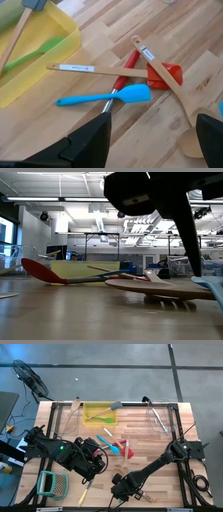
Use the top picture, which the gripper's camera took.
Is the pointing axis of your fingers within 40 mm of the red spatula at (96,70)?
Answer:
no
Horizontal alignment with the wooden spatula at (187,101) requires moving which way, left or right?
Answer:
right
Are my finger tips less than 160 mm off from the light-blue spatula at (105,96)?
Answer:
no
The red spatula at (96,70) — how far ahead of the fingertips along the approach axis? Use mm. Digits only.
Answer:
305
